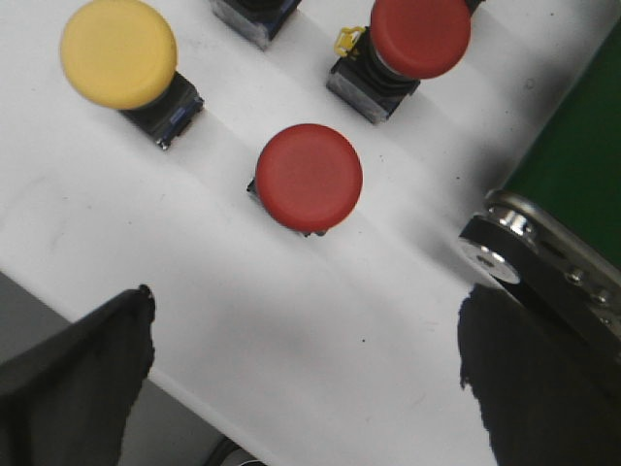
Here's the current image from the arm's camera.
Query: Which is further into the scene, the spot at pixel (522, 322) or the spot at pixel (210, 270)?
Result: The spot at pixel (210, 270) is farther.
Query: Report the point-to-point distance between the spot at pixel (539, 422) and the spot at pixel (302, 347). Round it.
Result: ~16 centimetres
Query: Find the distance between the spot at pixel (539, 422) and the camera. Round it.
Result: The spot at pixel (539, 422) sits about 8 centimetres away.
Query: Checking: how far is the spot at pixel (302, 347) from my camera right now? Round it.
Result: Maybe 24 centimetres.
